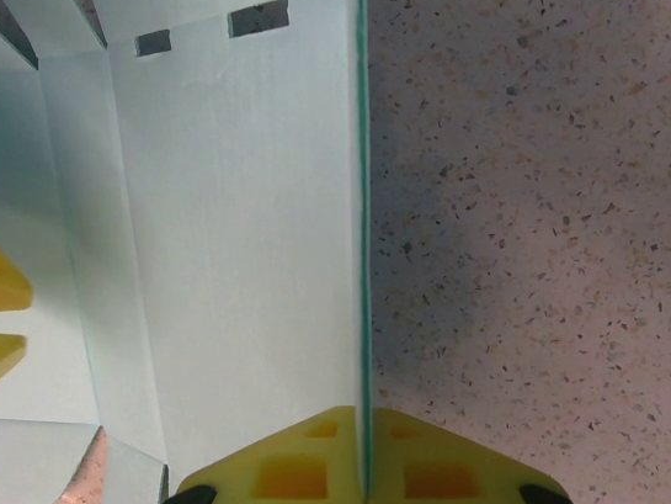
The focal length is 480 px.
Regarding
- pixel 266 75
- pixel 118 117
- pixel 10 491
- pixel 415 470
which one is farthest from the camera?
pixel 10 491

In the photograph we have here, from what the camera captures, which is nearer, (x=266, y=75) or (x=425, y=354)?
(x=266, y=75)

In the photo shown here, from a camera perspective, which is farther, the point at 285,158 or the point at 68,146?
the point at 68,146

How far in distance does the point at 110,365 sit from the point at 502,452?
0.16 meters

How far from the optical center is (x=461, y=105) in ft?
0.57

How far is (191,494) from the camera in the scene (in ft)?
0.21

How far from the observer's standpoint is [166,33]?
16.7 centimetres

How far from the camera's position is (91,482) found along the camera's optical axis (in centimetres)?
21.0

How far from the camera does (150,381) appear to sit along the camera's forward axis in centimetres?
19.1

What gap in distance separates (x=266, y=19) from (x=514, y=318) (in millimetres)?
138

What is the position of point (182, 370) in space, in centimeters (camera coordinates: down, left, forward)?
(4.5, 5.8, 18.5)

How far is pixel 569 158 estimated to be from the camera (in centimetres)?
17.0

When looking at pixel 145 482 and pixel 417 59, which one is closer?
pixel 417 59

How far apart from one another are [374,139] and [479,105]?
40 millimetres

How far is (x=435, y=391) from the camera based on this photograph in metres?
0.19

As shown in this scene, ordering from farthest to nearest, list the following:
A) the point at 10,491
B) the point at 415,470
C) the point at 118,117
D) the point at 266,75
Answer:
the point at 10,491 > the point at 118,117 > the point at 266,75 > the point at 415,470

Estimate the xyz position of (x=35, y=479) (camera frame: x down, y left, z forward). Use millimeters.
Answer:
(95, 125, 205)

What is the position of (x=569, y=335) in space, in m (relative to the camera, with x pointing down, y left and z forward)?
(0.032, -0.088, 0.177)

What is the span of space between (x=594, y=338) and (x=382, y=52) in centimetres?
13.2

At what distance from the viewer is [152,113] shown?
0.17m

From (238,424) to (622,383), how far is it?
14.5cm

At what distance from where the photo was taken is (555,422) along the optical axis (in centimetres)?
18.2

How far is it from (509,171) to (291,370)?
10.5 centimetres
